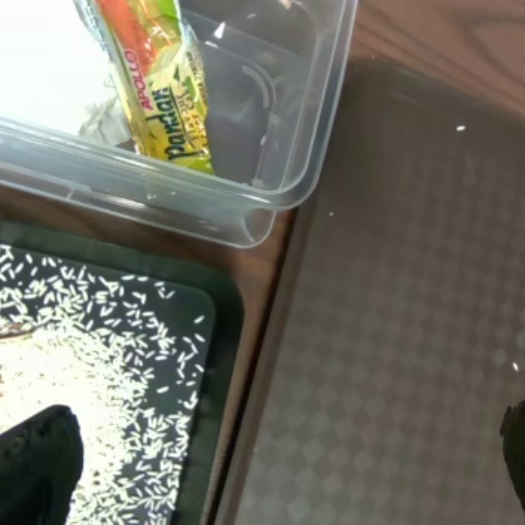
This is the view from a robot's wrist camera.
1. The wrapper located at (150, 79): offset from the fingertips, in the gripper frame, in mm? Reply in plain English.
The hand-frame displacement from the fingertips to the wrapper located at (150, 79) is 78 mm left, 43 mm up and 218 mm forward.
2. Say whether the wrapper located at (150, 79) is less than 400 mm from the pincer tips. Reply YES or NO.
YES
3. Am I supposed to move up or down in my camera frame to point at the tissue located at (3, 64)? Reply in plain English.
In the wrist camera frame, the gripper points at the tissue located at (3, 64) by going up.
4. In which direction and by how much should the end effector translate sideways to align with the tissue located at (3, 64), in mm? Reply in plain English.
The sideways correction needed to align the end effector with the tissue located at (3, 64) is 161 mm left.
